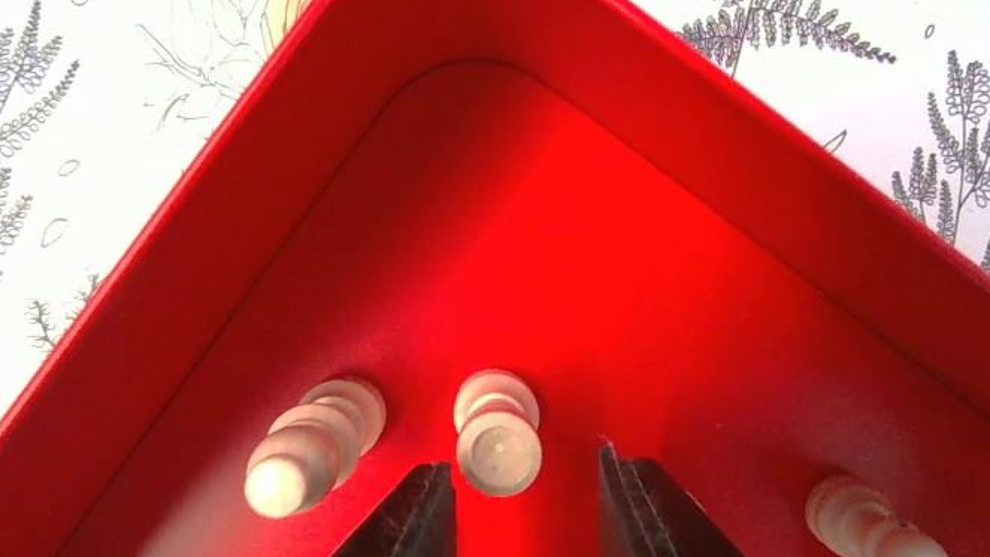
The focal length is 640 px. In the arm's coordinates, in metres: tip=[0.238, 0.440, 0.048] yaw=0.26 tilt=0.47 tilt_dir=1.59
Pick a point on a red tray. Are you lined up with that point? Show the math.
Red tray: pixel (492, 188)
Where the gripper would land: (538, 488)
Error right in the image ≈ -0.006 m
Error up in the image ≈ 0.051 m
Image right, in the arm's axes = (cos(yaw), sin(yaw)) = (cos(0.26), sin(0.26)) = (0.966, 0.257)
Image up, in the arm's axes = (-sin(yaw), cos(yaw)) = (-0.257, 0.966)
Move = error right × image right + error up × image up = -0.006 × (0.966, 0.257) + 0.051 × (-0.257, 0.966) = (-0.019, 0.048) m
New position = tip + move = (0.238, 0.440) + (-0.019, 0.048) = (0.219, 0.488) m
Distance to move = √((-0.019)² + 0.048²) = 0.052 m
Lined up (within 0.02 m)? 0.052 ≥ 0.02, so no
